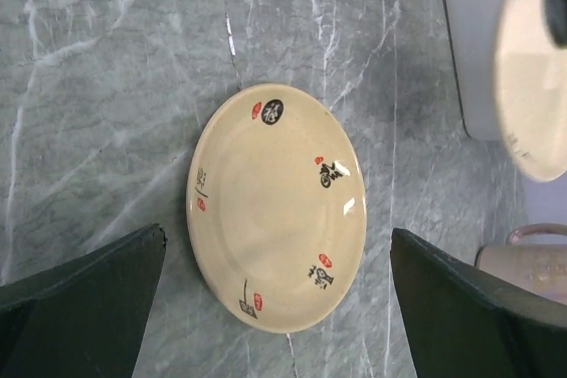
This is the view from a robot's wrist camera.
The tan-rimmed plate at (545, 123) lies to the gripper's right.
The axial distance from the jaws to the tan-rimmed plate at (545, 123) is 13.9 cm.
For the fingertips to be even with the cream sprig-painted plate at (276, 216), the arm must advance 6.3 cm.
